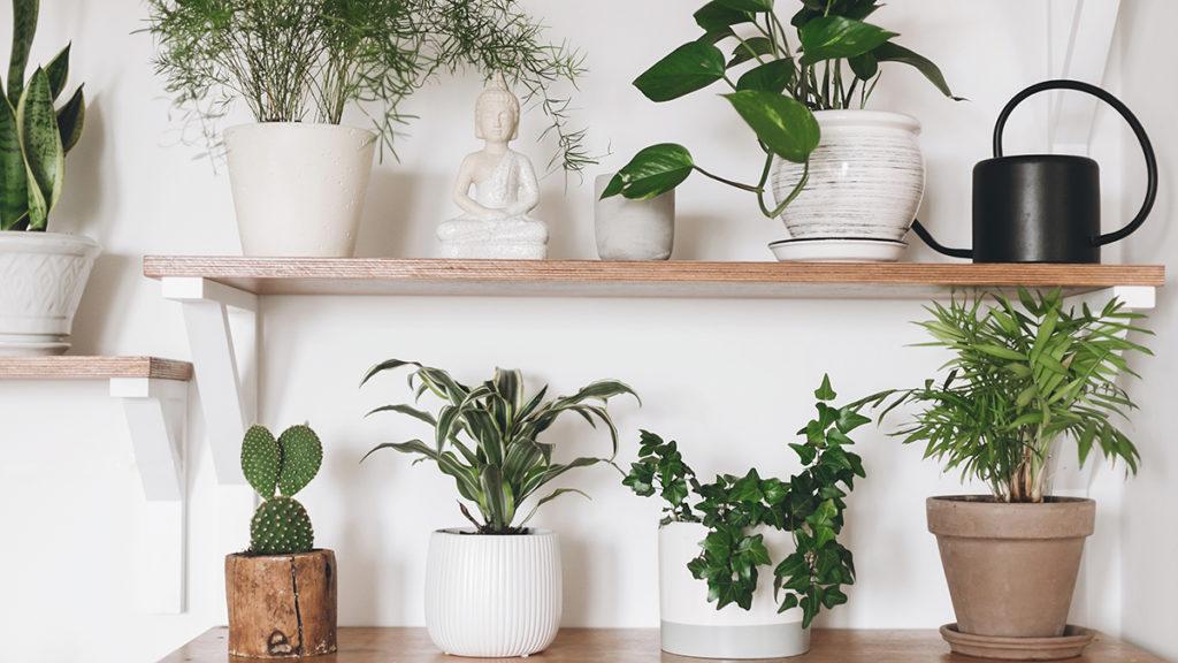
Input: The black watering can seen at [1043, 198] from the terracotta pot seen at [1011, 562], distance?
Options: 0.22 metres | 0.45 metres | 0.32 metres | 0.16 metres
Output: 0.32 metres
Input: need distance the terracotta saucer seen at [1019, 645] to the point at [331, 222]
Options: 0.70 metres | 0.15 metres | 0.07 metres | 0.32 metres
Output: 0.70 metres
Input: Work out how far the terracotta pot seen at [1011, 562] is from the camera's viewpoint.
Options: 4.32 metres | 1.58 metres | 7.14 metres | 2.61 metres
Output: 1.58 metres
Input: From the camera, how far is the white ceramic pot seen at [731, 620]?
Options: 1.60 metres | 10.14 metres | 5.48 metres | 2.96 metres
Output: 1.60 metres
Input: How far into the scene is the point at [397, 519], counting from the camera?
Options: 3.06 metres | 1.77 metres | 5.29 metres
Output: 1.77 metres
Input: Find the depth of the textured white planter seen at [856, 178].
Options: 4.29 metres | 2.62 metres | 0.98 metres | 1.60 metres
Output: 1.60 metres
Input: How far from the camera would you say the seated buddha figurine is?
Options: 3.46 metres | 1.65 metres | 15.21 metres | 7.25 metres
Output: 1.65 metres
